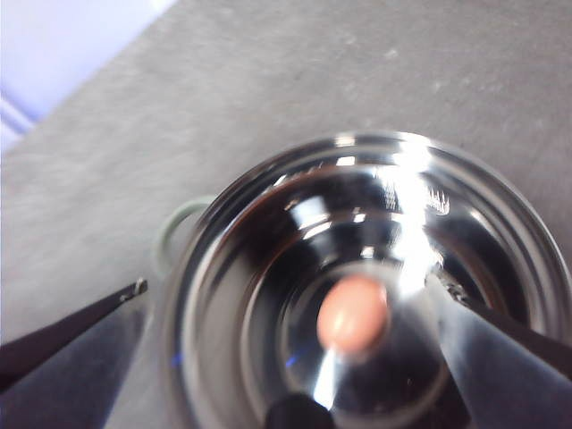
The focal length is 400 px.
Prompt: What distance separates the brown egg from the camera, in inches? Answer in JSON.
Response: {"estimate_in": 10.7}

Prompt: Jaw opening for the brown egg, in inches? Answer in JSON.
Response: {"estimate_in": 1.7}

